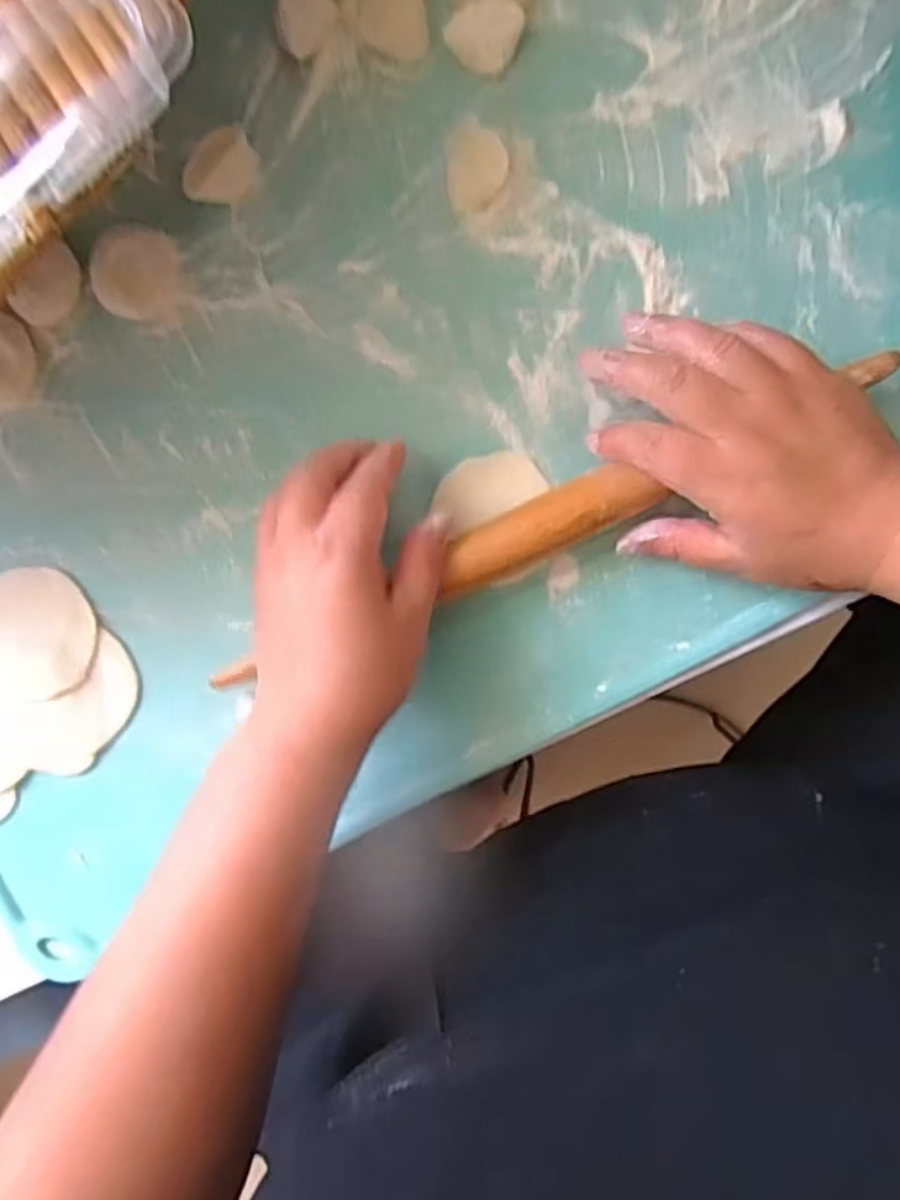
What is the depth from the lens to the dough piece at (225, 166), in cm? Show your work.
Opposite edges: (223, 126), (223, 205)
Actual span across the line of sight ≈ 3.6 cm
Span in the image = 205 − 126 = 79 px
Focal length ≈ 780 px
Depth = focal length × actual span / span in the image = 780 × 3.6 / 79 = 35.5 cm
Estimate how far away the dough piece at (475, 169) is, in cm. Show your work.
Opposite edges: (475, 122), (474, 214)
Actual span across the line of sight ≈ 4.0 cm
Span in the image = √((475 − 474)² + (214 − 122)²) = 92 px
Depth = focal length × actual span / span in the image = 780 × 4.0 / 92 = 33.9 cm
